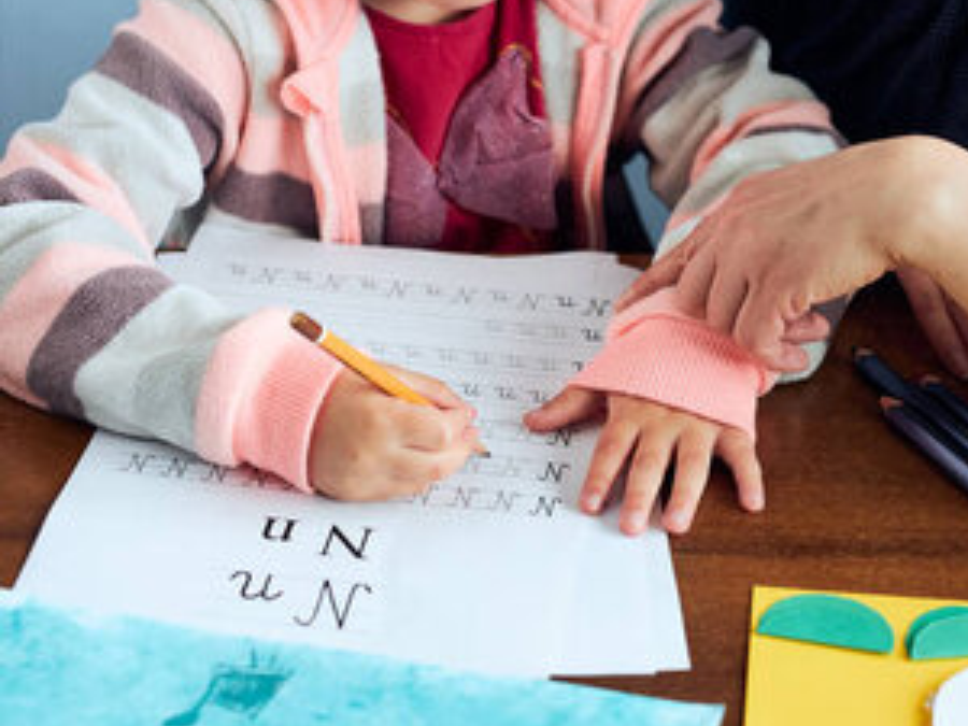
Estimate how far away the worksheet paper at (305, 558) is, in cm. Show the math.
Edges: (20, 570), (686, 629)
Physical span ≈ 26.4 cm
Span in pixels = √((686 − 20)² + (629 − 570)²) = 669 px
Focal length ≈ 1720 px
Distance = focal length × physical span ÷ span in pixels = 1720 × 26.4 ÷ 669 = 67.9 cm
